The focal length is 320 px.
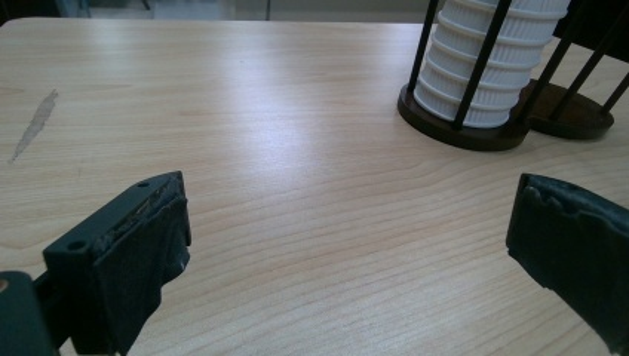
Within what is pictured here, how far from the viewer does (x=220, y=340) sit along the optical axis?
11.8 cm

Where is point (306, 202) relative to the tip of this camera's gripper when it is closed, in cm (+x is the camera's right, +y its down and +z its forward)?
(-1.4, 0.6, 6.5)

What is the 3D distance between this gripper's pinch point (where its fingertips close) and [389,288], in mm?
56

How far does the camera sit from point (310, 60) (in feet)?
1.155

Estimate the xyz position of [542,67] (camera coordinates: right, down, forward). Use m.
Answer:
(0.303, -0.148, 0.425)

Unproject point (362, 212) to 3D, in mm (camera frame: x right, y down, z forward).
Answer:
(26, 19, 177)

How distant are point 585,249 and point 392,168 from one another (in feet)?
0.482

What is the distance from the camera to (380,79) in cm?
32.9

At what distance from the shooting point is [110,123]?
0.217 metres

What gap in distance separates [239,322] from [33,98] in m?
0.234

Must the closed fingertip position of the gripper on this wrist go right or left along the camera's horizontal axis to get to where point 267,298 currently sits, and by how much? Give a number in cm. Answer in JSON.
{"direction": "left", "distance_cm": 2.9}

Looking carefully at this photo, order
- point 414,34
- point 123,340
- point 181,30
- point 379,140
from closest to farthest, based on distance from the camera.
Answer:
point 123,340, point 379,140, point 181,30, point 414,34

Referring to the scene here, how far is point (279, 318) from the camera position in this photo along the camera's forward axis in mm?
126

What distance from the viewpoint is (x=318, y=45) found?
1.291ft

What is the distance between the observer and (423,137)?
0.815ft

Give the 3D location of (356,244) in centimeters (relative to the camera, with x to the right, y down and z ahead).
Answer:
(2.1, 3.2, 16.0)

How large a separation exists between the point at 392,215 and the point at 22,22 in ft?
1.423

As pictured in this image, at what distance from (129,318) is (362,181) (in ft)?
0.502

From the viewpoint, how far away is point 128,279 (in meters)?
0.062

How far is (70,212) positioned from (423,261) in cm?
17.3

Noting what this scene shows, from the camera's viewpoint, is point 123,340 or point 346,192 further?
point 346,192

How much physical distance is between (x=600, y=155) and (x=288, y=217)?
26.1 cm

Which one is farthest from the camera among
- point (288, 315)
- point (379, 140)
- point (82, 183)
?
point (379, 140)

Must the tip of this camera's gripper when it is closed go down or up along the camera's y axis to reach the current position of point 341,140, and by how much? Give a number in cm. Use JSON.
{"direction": "up", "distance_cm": 3.5}

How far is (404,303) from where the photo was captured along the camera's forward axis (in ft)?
0.450

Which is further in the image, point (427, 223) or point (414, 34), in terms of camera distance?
point (414, 34)

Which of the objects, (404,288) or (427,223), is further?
(427,223)
